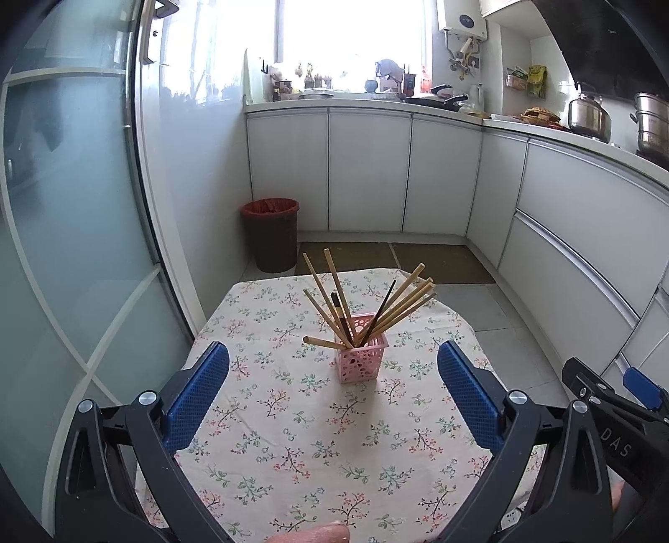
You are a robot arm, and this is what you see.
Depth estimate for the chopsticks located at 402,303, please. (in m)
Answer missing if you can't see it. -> 0.367 m.
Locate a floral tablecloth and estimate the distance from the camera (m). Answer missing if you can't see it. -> 318,451, 0.316 m
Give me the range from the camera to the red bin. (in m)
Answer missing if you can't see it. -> 1.082 m.
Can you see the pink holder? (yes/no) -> Yes.
